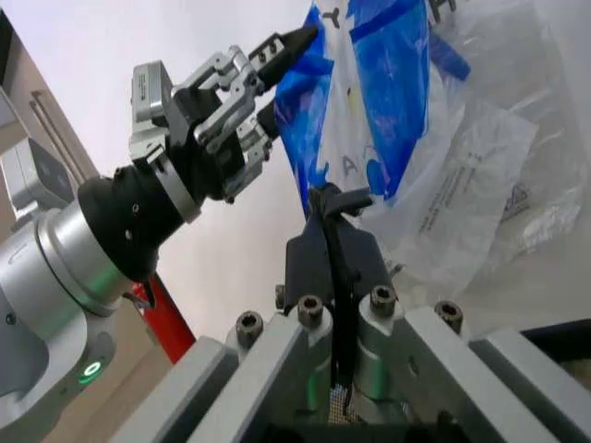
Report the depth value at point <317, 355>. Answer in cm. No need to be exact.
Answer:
8 centimetres
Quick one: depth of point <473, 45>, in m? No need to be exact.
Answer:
0.35 metres
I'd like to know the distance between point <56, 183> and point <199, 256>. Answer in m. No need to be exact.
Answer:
0.54 metres
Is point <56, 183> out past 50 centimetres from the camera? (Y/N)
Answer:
N
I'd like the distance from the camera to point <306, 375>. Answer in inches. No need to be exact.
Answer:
3 inches
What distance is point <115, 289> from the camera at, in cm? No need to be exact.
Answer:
21 centimetres
